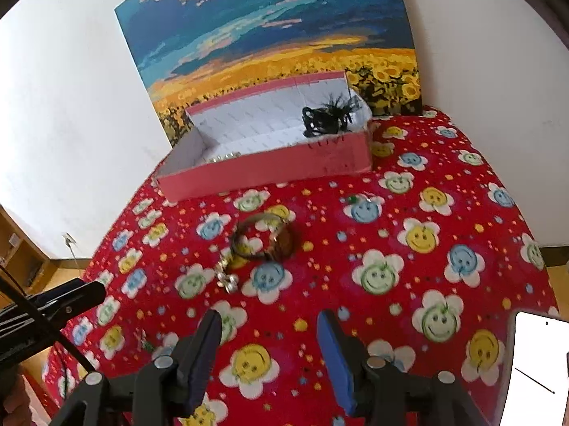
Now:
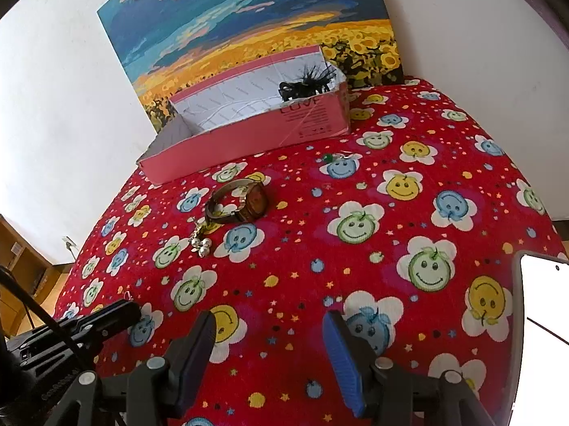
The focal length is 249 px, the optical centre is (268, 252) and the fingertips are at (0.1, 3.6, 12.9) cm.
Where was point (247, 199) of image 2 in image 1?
[277, 240]
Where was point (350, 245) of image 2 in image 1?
[373, 295]
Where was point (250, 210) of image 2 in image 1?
[278, 248]
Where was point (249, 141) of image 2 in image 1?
[273, 172]
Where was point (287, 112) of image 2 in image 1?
[314, 148]
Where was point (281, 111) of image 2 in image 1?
[309, 146]
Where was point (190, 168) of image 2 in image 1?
[208, 190]
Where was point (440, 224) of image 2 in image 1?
[451, 279]
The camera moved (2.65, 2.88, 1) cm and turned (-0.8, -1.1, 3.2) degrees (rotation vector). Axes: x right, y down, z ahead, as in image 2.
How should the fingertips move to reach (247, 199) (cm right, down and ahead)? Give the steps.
Same point in image 1: (277, 240)
Lens distortion: small
Without the rotation = (277, 240) rotated by (0.8, 1.1, -3.2) degrees = (281, 236)
Shift in y = 236 - 199 = 37 px
Pixels from centre = 236 - 252 = -16 px
Depth = (focal length * move down - pixels from centre * move ahead) / shift = (249 * 2.88 - (-16) * 1) / 37 = (717.12 - (-16)) / 37 = 733.12 / 37 = 19.8 cm
Right of the camera = (x - centre x) * depth / focal length = (247 - 268) * 19.8 / 249 = -1.7 cm
Down from the camera = (y - centre y) * depth / focal length = (199 - 252) * 19.8 / 249 = -4.2 cm
Offset = (right, down, depth) - fingertips = (-1.7, -4.2, 19.8) - (0.1, 3.6, 12.9) = (-1.8, -7.8, 6.9) cm
Between the fingers? no
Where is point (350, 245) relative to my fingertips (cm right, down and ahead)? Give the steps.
Same point in image 1: (373, 295)
Lens distortion: too large to triangulate
Estimated depth ~ 15.1 cm
Right of the camera ~ 5.2 cm
Down from the camera ~ -0.4 cm
Offset = (right, down, depth) - fingertips = (5.2, -0.4, 15.1) - (0.1, 3.6, 12.9) = (5.1, -4.0, 2.2) cm
Between the fingers? no
